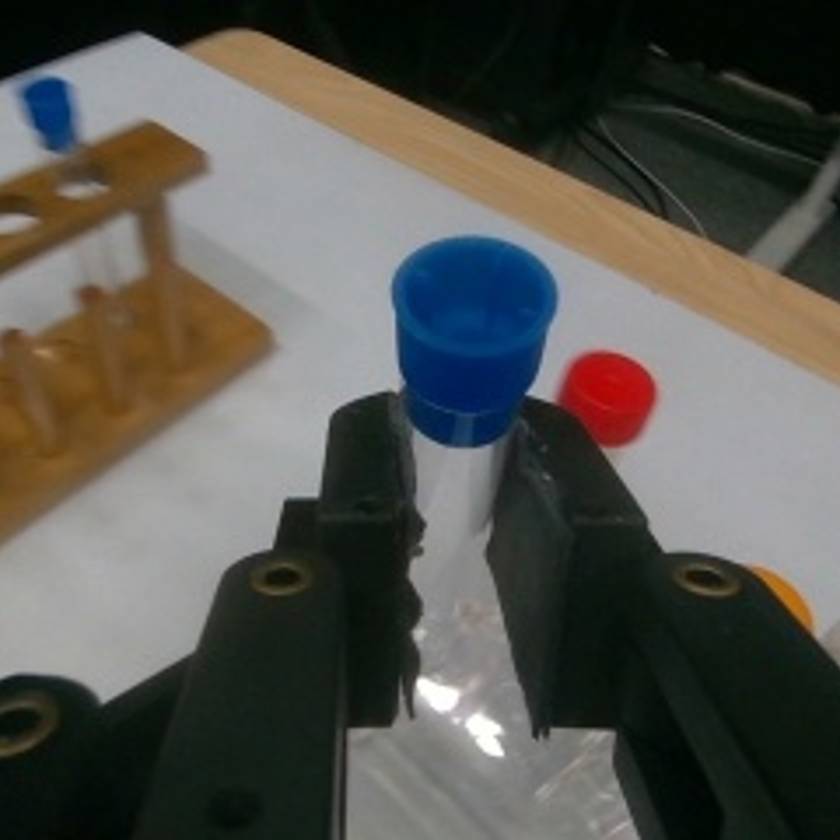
**Question:** What is the distance between the camera and the blue cap near (474, 288)?
**Answer:** about 68 millimeters

**Question:** Measure the width of the blue cap near (474, 288) from the image.
**Answer:** about 12 millimeters

